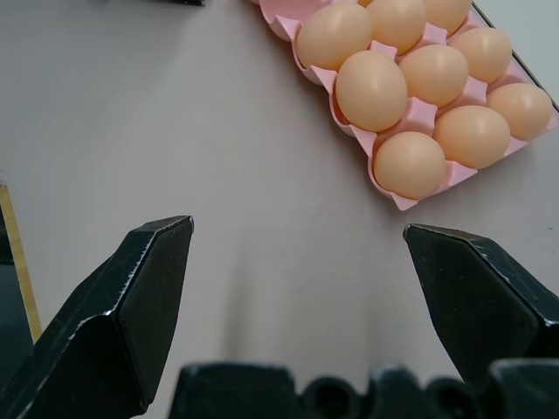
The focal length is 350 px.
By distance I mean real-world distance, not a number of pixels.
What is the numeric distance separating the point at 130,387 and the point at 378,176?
16.9 centimetres

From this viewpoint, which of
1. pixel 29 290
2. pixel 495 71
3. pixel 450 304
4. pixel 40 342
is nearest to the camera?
pixel 40 342

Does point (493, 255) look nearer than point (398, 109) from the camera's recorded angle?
Yes

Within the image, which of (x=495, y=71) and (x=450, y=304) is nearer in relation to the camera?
(x=450, y=304)

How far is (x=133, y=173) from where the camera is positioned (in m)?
0.207

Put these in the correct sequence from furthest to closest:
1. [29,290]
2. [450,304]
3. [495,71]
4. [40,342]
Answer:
[495,71] > [29,290] > [450,304] > [40,342]

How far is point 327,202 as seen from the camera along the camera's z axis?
0.706 ft

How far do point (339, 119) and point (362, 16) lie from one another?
64 millimetres

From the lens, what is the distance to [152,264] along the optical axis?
69 millimetres

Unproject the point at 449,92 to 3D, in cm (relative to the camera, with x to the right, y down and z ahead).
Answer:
(10.6, -7.0, 20.9)

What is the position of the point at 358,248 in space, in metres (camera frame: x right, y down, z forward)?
(0.049, 0.024, 0.205)

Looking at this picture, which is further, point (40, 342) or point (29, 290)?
point (29, 290)

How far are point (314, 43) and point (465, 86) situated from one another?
0.325 ft

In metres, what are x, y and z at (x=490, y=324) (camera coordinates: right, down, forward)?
(0.042, 0.023, 0.067)

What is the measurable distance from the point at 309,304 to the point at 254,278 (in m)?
0.033

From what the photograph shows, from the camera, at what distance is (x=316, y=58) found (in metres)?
0.211

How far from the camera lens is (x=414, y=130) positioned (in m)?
0.207

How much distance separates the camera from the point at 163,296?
76 mm

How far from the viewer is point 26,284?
17.9 cm

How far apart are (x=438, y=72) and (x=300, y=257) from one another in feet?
0.455

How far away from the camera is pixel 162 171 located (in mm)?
209

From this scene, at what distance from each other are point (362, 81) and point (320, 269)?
0.108 m

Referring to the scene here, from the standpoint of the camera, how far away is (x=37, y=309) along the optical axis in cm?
17.4
